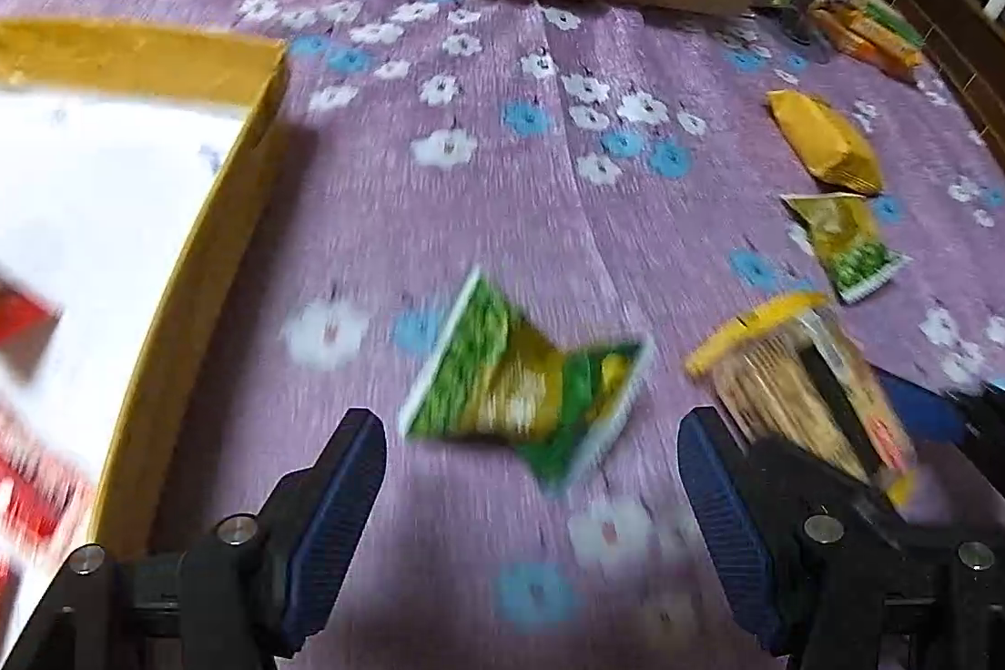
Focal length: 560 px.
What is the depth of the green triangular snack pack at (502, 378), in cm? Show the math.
True span ≈ 5.6 cm
Edge pixels: (433, 349), (622, 429)
Span in pixels = √((622 - 433)² + (429 - 349)²) = 205 px
Depth = focal length · true span / span in pixels = 560 · 5.6 / 205 = 15.3 cm
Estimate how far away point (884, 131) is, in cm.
35.9
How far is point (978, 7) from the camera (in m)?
0.805
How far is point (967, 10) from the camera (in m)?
0.831
